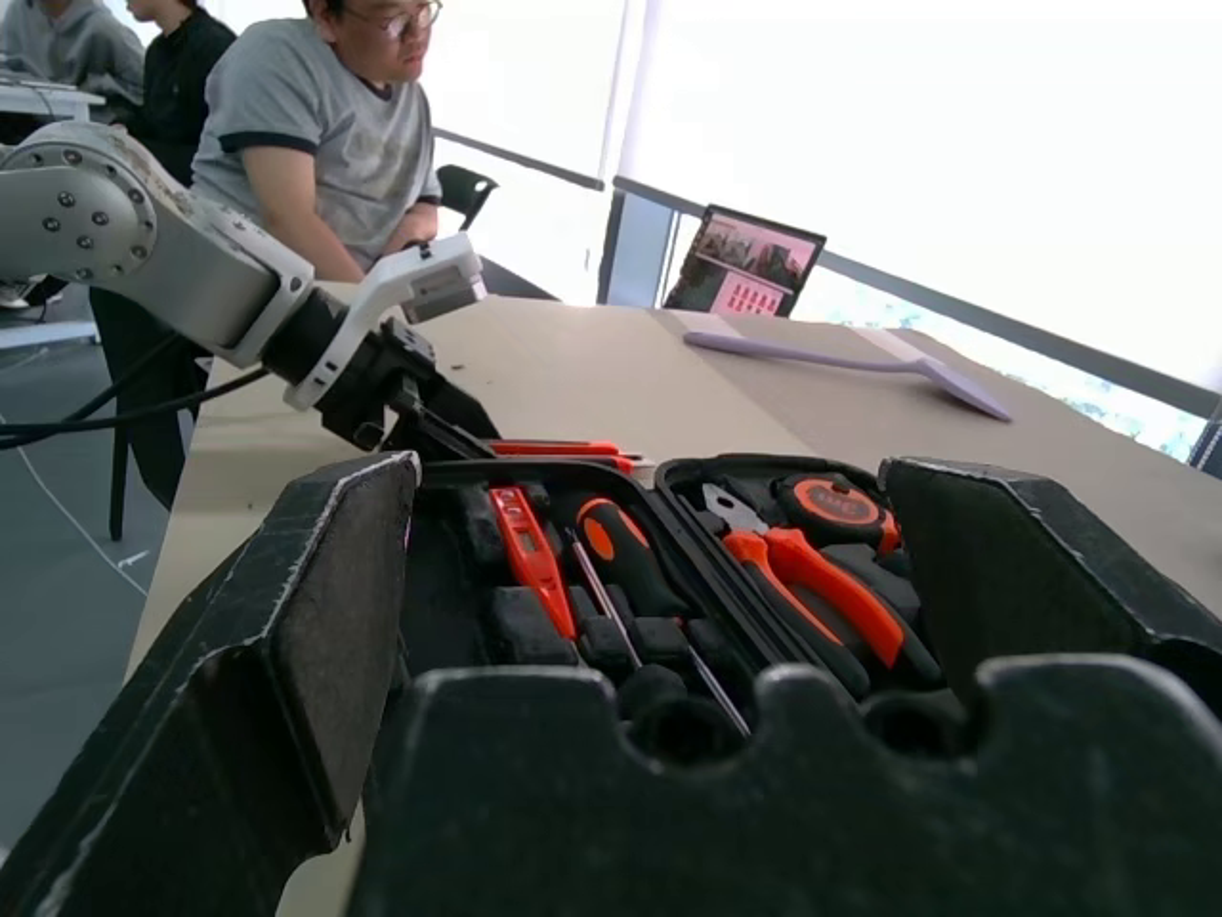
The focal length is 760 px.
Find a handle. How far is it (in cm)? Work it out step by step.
Location: (621, 553)
Edge pixels: (606, 579), (652, 551)
Size in pixels = sqrt((652 - 606)^2 + (579 - 551)^2) = 54 px
Physical size ≈ 2.3 cm
Depth = focal length * physical size / size in pixels = 760 * 2.3 / 54 = 32.4 cm
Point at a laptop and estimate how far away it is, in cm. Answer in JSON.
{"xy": [749, 266], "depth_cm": 117.8}
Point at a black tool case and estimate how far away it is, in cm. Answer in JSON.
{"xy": [1045, 782], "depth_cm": 4.3}
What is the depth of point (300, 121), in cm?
109.1
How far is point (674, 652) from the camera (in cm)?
27.0
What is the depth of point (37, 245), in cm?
28.2
